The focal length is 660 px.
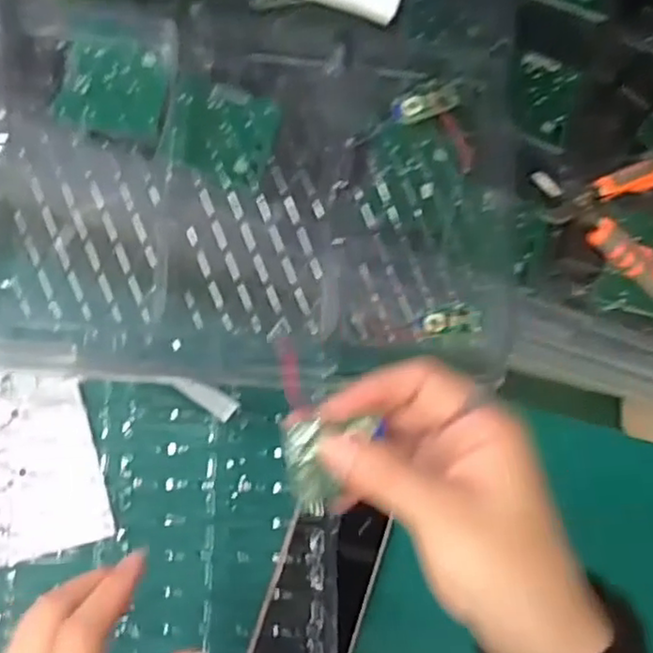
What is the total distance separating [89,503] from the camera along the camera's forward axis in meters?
0.466

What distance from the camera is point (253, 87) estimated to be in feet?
1.352

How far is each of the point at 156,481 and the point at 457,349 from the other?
0.788 ft

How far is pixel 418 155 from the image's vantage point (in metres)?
0.427

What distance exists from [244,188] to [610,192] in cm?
22.4

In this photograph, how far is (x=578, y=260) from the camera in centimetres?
45.1

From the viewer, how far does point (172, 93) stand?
1.289 ft

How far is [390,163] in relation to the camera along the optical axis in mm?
421

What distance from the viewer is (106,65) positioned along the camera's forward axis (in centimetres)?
38.5

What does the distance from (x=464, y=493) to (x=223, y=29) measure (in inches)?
12.21

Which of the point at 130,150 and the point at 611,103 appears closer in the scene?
the point at 130,150

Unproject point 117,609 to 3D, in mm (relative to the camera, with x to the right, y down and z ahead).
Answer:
(-82, 111, 236)

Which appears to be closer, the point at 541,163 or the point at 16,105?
the point at 16,105

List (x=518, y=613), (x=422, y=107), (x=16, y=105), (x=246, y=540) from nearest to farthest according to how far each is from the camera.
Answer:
(x=518, y=613) → (x=16, y=105) → (x=422, y=107) → (x=246, y=540)

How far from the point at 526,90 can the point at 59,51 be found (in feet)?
0.929

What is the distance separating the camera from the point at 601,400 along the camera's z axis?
0.625 metres

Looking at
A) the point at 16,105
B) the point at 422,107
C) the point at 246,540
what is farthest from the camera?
the point at 246,540

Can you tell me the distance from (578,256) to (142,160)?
0.272 metres

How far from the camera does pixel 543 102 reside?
466 millimetres

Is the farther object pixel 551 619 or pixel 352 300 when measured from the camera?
pixel 352 300

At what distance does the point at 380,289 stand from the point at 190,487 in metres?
0.214

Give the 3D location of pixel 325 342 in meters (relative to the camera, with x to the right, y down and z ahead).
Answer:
(-0.003, 0.012, 0.383)

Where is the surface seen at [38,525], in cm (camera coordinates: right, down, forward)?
(-21.9, 15.1, 45.3)
